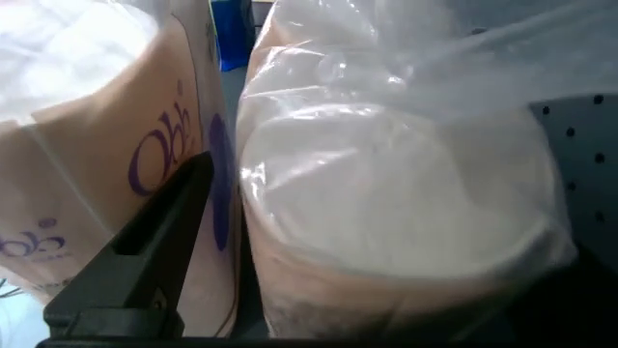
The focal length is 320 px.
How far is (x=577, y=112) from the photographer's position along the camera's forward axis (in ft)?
0.715

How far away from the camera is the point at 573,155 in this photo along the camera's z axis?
21.9cm

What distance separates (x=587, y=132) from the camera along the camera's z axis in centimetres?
21.1

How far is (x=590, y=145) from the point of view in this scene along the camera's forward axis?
20.8 cm

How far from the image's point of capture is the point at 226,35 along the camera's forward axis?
0.430 metres

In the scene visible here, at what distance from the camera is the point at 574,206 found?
218mm
